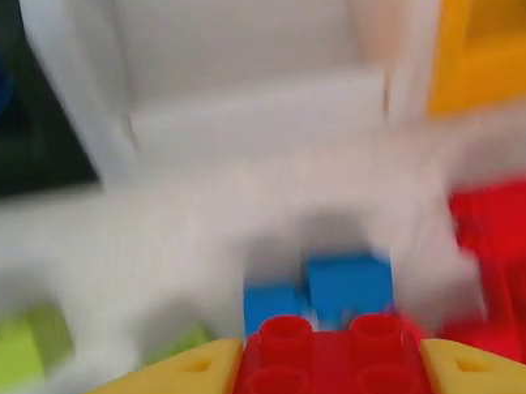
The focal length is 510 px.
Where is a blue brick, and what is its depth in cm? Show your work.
Position in the image: (265, 300)
Opposite edges: (244, 311), (307, 305)
Span in pixels = sqrt((307 - 244)^2 + (311 - 305)^2) = 63 px
True span: about 2.3 cm
Depth = focal length * true span / span in pixels = 510 * 2.3 / 63 = 18.6 cm
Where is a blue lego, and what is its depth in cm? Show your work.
Position in the image: (350, 287)
Opposite edges: (309, 294), (391, 287)
Span in pixels = sqrt((391 - 309)^2 + (294 - 287)^2) = 82 px
True span: about 3.1 cm
Depth = focal length * true span / span in pixels = 510 * 3.1 / 82 = 19.3 cm
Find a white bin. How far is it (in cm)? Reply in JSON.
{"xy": [222, 9], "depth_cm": 21.8}
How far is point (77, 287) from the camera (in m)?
0.206
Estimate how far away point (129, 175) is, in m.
0.179
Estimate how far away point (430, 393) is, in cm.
7.0
